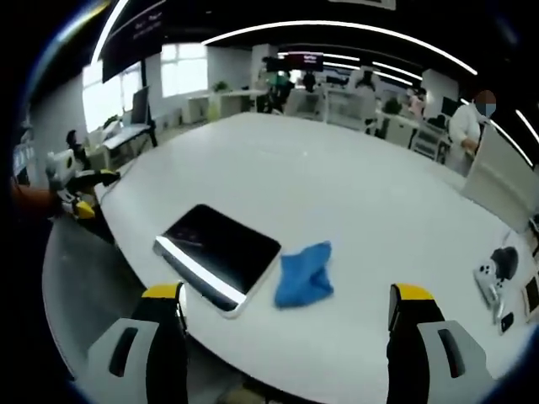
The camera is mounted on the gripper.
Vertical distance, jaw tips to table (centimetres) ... 13.9
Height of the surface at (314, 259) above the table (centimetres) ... 2.7
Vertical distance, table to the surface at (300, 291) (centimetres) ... 2.4
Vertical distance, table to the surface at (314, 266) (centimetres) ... 2.7
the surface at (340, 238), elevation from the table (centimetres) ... 0.0
